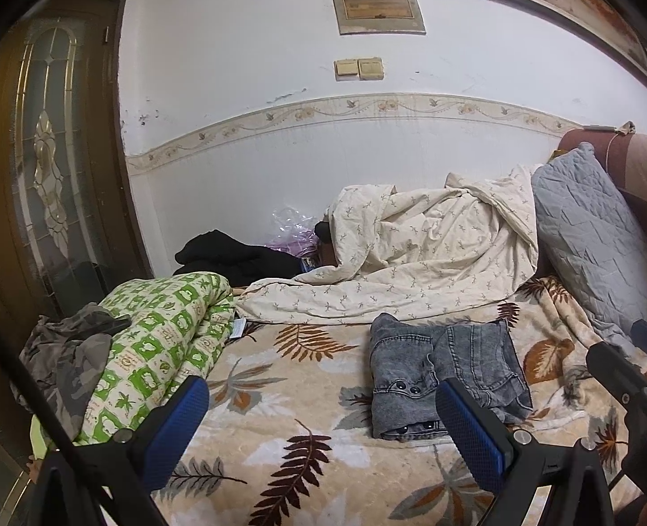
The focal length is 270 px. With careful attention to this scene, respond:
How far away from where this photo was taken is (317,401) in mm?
387

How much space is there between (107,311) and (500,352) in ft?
2.39

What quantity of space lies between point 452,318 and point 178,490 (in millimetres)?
608

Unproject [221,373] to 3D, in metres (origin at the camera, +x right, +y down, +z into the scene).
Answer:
(-0.195, 0.206, 0.461)

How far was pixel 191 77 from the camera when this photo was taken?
0.89 metres

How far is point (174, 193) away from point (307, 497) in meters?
1.23

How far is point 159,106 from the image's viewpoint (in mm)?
943

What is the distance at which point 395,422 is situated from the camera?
0.933 feet

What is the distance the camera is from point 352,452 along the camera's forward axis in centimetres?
28.6

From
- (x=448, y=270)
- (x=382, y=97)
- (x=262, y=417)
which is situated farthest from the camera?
(x=382, y=97)

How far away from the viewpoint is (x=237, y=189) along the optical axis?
3.442ft

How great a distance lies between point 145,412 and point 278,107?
102.8cm

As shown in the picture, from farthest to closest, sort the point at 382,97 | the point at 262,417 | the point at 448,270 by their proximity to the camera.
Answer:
the point at 382,97 > the point at 448,270 > the point at 262,417

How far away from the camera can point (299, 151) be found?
3.182 feet

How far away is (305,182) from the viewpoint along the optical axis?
1.01 metres

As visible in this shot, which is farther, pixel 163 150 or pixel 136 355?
pixel 163 150

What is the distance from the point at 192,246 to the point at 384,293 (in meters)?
0.68

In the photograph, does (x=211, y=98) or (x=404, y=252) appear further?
(x=211, y=98)

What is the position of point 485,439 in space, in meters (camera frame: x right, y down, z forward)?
(0.053, 0.054, 0.062)

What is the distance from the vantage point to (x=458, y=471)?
0.23 m

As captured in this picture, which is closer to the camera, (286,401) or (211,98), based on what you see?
(286,401)

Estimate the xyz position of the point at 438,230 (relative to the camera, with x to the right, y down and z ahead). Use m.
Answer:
(0.314, -0.094, 0.704)

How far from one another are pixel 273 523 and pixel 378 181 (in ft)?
3.31
